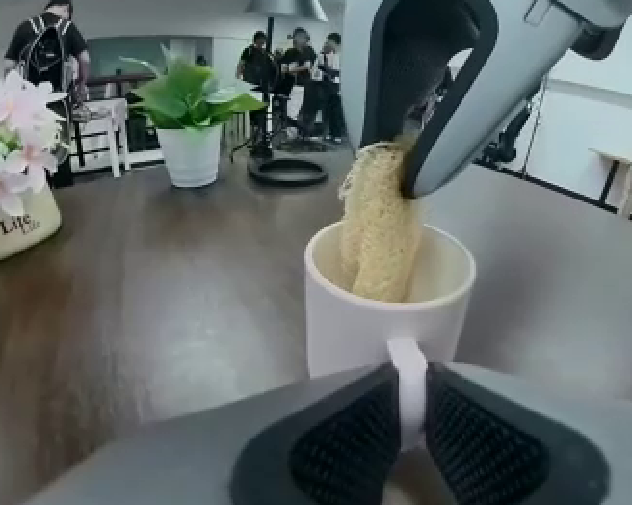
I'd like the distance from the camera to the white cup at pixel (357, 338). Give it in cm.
12.6 cm

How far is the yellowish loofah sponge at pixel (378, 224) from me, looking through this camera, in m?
0.125 m

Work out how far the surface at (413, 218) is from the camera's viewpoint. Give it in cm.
12.7 cm

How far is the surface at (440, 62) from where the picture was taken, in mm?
127 mm

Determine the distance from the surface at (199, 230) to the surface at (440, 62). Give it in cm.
31.9 cm

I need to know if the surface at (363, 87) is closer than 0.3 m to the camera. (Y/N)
Y

